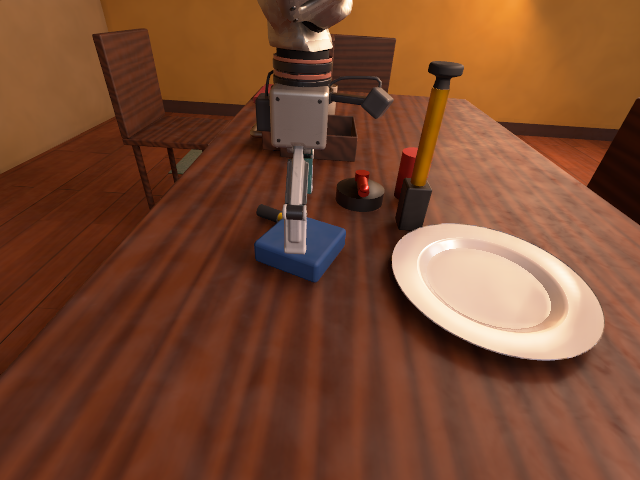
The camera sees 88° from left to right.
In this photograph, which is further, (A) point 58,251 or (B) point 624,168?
(A) point 58,251

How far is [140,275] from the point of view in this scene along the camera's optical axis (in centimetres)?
43.9

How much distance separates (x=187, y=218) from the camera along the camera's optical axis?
1.828 ft

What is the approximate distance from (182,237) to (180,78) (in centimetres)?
373.3

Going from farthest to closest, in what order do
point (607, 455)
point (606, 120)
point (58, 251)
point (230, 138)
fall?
point (606, 120) > point (58, 251) > point (230, 138) > point (607, 455)

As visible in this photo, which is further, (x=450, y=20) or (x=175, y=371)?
(x=450, y=20)

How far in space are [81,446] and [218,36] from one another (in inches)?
151.80

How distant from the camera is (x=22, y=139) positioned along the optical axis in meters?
2.476

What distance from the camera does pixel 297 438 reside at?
285mm

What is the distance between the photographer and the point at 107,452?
26.9 centimetres

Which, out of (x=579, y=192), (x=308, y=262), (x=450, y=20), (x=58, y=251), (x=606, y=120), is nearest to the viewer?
(x=308, y=262)

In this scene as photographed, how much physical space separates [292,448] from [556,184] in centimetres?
79.1

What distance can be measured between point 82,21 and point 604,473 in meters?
4.192

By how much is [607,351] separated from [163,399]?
18.71 inches

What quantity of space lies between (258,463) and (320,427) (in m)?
0.058

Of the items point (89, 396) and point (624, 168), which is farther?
point (624, 168)

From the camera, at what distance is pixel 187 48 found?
3.402m

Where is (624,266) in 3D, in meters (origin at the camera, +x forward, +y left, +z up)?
(0.513, -0.468, -0.041)

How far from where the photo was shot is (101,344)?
350 mm

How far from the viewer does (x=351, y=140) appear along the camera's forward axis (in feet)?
2.520

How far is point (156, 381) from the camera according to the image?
0.320 m

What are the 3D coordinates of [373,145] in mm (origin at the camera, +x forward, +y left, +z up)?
(902, -145, 255)

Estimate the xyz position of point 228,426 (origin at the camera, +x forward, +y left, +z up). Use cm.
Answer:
(29.0, 7.9, -16.2)
